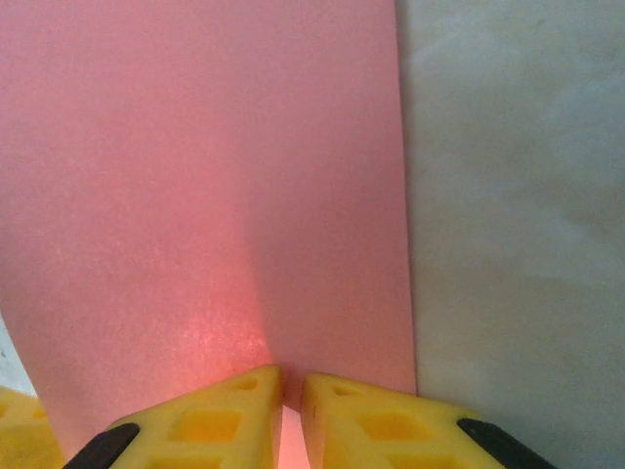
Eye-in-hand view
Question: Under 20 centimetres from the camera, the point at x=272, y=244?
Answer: yes

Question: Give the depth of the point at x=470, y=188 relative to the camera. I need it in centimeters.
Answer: 6.0 centimetres

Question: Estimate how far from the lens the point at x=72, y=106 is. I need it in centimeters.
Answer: 9.5 centimetres

